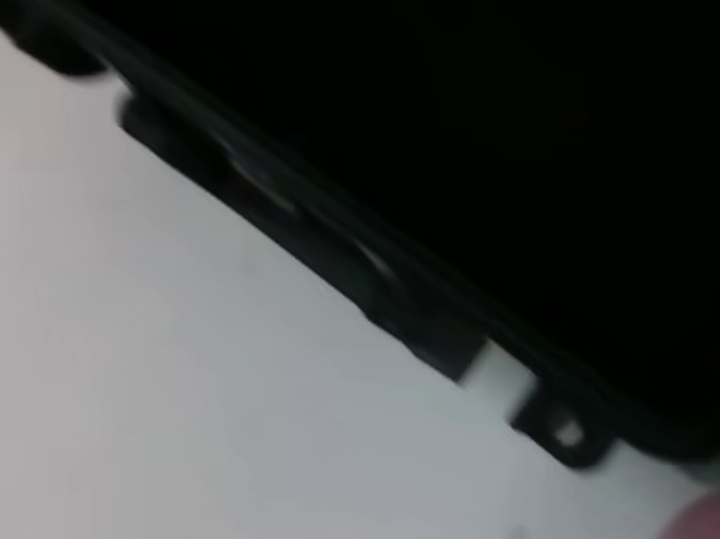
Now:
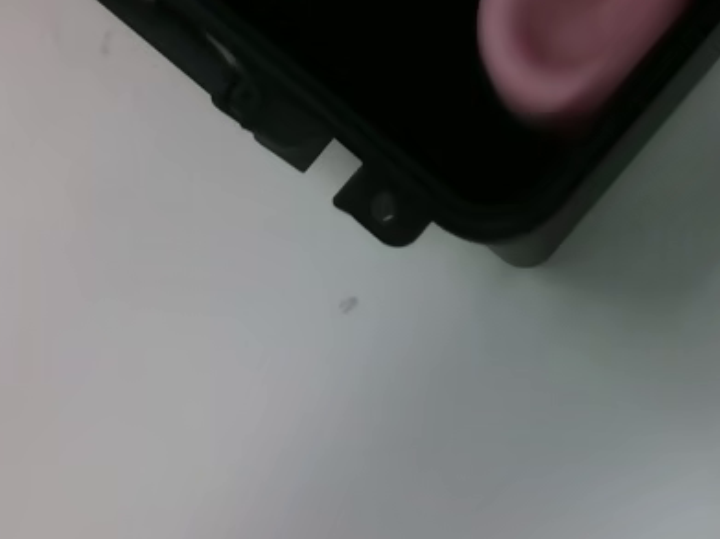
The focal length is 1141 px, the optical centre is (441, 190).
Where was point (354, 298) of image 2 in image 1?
[522, 526]
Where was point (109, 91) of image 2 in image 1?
[251, 307]
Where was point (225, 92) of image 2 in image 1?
[377, 304]
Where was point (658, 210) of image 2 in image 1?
out of view
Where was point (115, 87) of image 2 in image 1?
[257, 303]
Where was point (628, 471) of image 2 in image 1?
out of view
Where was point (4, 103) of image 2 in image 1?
[146, 327]
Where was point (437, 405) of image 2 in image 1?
out of view
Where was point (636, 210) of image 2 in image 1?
out of view
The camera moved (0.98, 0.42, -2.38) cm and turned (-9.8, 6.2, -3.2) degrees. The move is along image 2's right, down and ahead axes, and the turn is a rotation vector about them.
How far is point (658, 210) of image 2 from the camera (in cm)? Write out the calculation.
Match in image 1: out of view, so can't triangulate
Depth ≈ 32.2 cm
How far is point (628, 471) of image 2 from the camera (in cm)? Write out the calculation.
Match in image 1: out of view, so can't triangulate
Depth ≈ 30.9 cm
